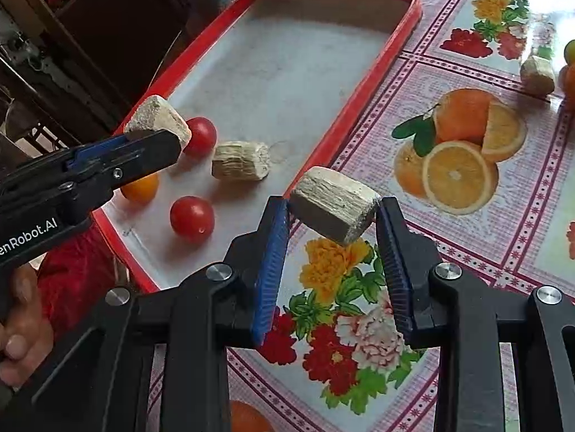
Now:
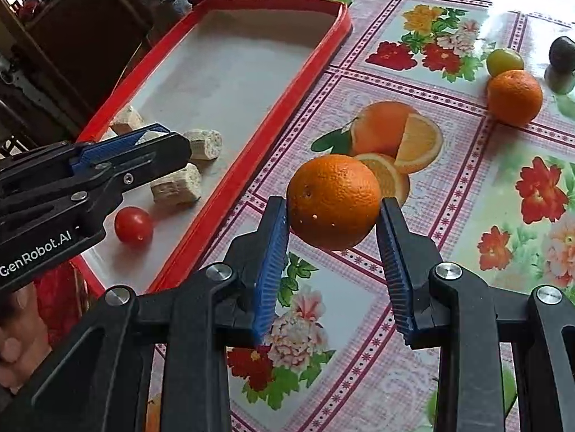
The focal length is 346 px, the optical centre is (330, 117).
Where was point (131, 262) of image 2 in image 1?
[187, 255]
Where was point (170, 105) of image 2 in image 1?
[228, 88]
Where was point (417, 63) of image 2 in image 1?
[492, 51]
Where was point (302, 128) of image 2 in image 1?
[380, 114]
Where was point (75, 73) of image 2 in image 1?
[107, 61]
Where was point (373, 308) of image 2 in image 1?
hidden
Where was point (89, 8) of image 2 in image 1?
out of view
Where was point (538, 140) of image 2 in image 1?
out of view
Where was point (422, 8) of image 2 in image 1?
out of view
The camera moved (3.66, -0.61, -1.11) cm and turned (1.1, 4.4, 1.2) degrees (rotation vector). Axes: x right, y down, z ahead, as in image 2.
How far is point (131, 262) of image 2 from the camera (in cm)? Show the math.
Match in image 1: (187, 255)
Lens distortion: too large to triangulate
Depth by eye ≈ 21.2 cm
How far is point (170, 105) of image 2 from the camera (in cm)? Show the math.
Match in image 1: (228, 88)
Lens distortion: too large to triangulate
Depth by eye ≈ 31.4 cm
